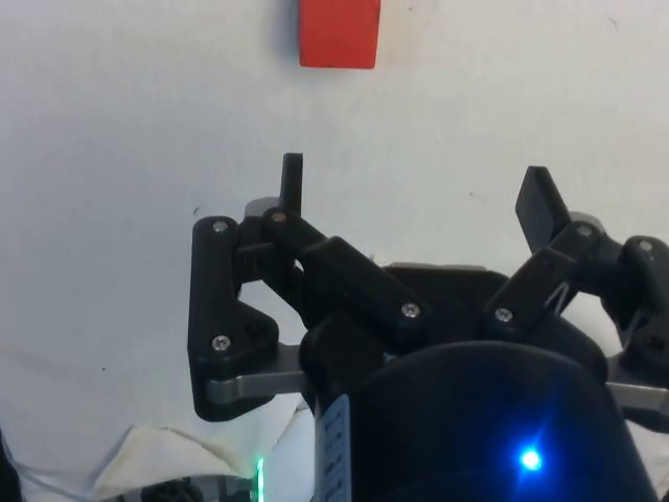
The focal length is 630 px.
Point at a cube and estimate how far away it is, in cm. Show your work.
Location: (339, 31)
Endpoints: (296, 34), (377, 34)
Size in pixels = 377 - 296 = 81 px
True size ~ 5.0 cm
Distance = focal length * true size / size in pixels = 630 * 5.0 / 81 = 38.9 cm
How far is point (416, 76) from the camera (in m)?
0.467
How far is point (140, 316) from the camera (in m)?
0.587
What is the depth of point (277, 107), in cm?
47.3
